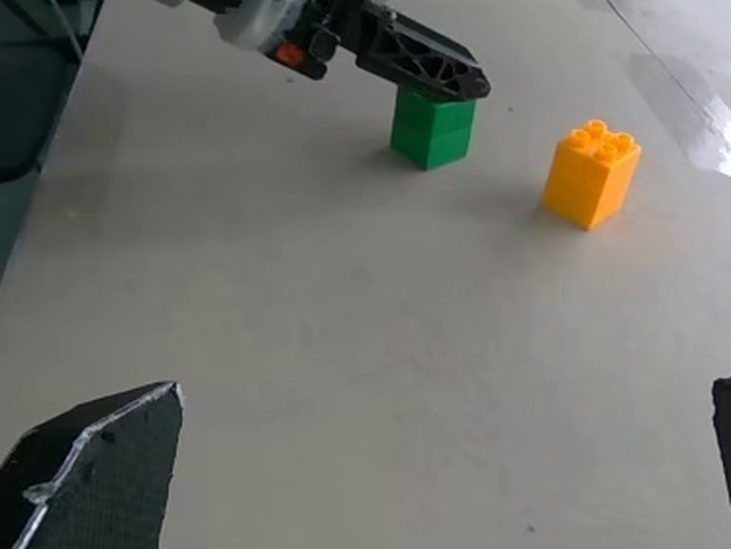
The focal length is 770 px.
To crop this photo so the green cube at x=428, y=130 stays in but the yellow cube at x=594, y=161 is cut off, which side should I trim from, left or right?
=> Right
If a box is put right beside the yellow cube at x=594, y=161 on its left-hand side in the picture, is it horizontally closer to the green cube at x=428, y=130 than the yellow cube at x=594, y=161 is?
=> Yes
